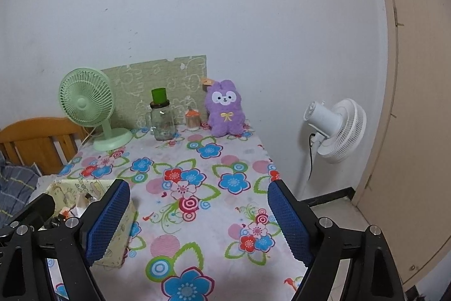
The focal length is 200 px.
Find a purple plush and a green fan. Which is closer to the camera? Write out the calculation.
Purple plush: pixel (227, 118), depth: about 68.8 cm
Green fan: pixel (86, 94), depth: about 55.0 cm
Compare the depths: 55.0 < 68.8
Answer: green fan
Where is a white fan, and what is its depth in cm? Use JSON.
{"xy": [339, 127], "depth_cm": 63.9}
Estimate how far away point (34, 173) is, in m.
0.820
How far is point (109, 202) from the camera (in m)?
0.087
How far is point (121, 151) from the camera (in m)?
0.672
